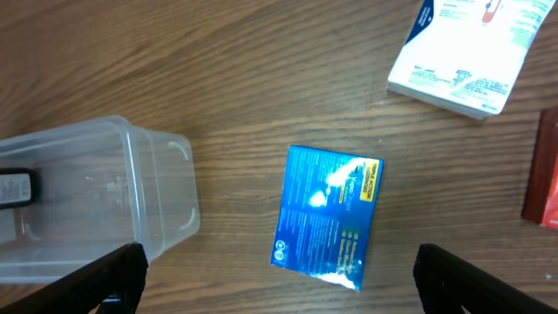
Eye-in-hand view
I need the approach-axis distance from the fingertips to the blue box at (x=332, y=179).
139 mm
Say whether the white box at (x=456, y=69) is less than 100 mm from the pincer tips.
no
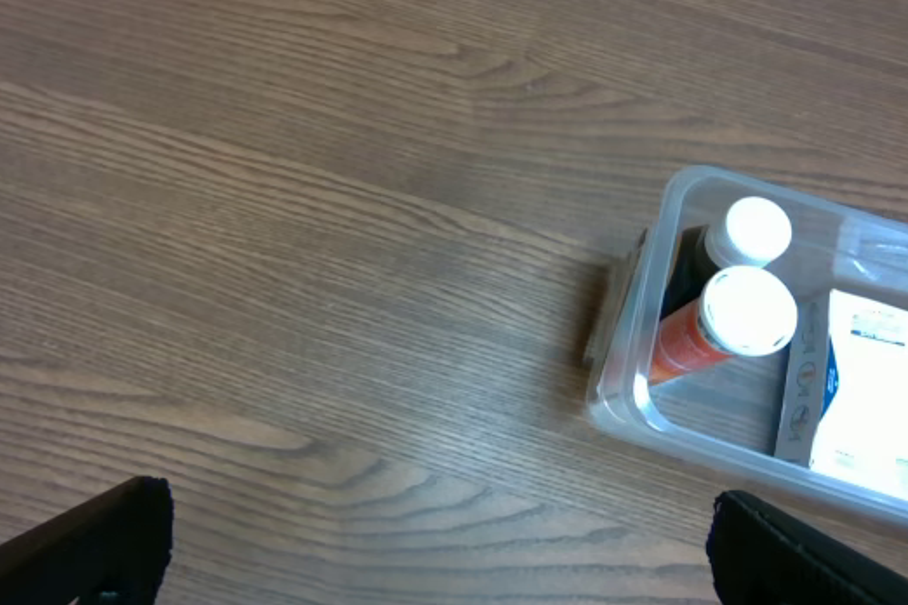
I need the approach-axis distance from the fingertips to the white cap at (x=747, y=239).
160 mm
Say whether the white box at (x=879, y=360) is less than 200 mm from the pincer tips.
no
